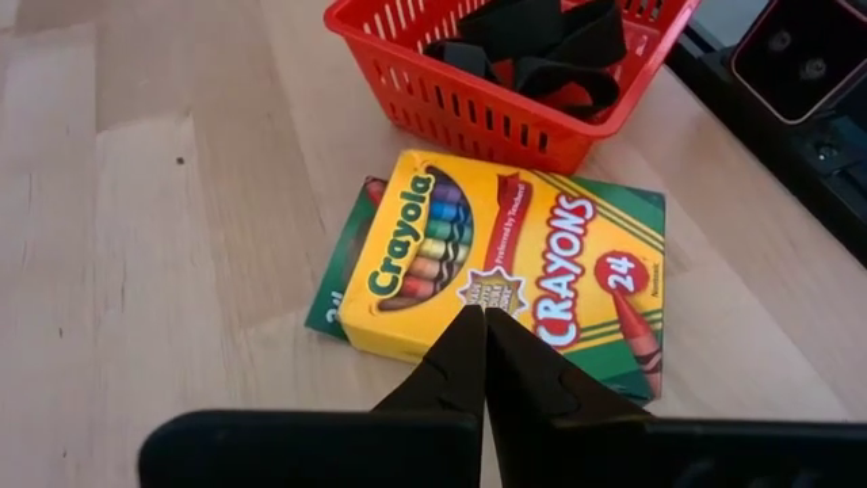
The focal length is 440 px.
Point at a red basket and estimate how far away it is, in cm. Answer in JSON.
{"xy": [458, 110], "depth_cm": 17.5}
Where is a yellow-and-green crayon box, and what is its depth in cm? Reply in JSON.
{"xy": [534, 243], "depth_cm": 15.4}
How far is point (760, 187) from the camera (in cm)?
19.4
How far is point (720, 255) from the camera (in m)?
0.18
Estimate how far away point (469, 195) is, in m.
0.17
